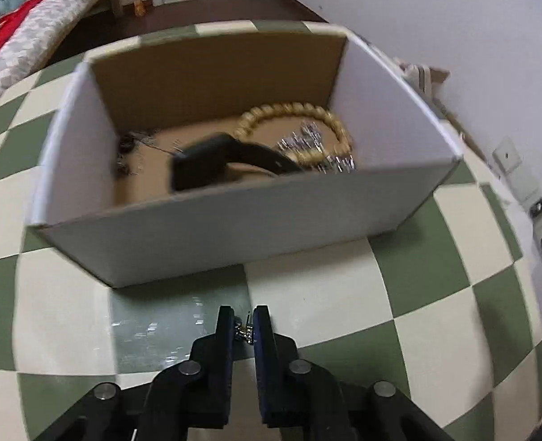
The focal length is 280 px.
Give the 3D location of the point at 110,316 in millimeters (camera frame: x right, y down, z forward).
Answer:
(-83, 49, 119)

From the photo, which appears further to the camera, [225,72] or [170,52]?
[225,72]

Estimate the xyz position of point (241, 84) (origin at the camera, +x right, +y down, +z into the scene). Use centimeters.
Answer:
(-1.9, -9.5, 17.4)

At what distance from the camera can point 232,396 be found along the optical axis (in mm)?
110

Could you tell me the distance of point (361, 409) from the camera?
0.058 meters

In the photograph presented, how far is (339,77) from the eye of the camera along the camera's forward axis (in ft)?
0.604

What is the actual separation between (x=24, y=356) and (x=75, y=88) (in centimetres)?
15.5

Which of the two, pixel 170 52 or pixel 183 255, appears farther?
pixel 170 52

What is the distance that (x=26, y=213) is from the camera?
0.459 ft

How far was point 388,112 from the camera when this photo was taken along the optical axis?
0.477 ft

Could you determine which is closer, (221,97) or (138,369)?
(138,369)

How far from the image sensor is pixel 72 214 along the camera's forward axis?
92 mm

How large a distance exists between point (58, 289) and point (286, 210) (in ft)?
0.445

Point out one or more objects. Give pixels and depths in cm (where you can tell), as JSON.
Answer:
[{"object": "wooden bead bracelet", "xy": [298, 110]}, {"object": "black band", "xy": [221, 159]}, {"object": "open cardboard box", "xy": [221, 223], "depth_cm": 9.9}]

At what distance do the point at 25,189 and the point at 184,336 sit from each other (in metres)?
0.173

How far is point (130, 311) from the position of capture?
12.2 cm

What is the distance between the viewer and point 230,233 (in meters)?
0.108
